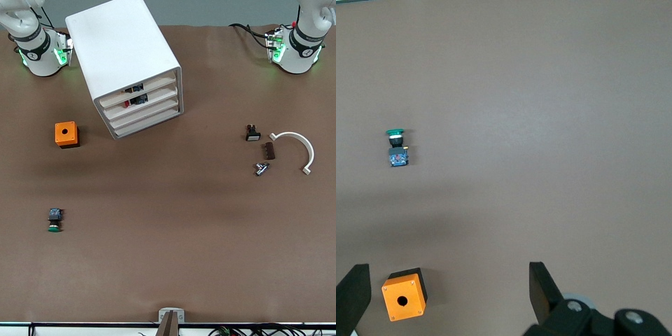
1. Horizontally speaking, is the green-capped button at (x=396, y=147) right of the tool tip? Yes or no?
no
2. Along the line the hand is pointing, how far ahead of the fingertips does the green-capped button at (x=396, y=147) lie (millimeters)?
about 422 mm
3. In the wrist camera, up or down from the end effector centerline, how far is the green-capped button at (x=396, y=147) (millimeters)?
up 58 mm
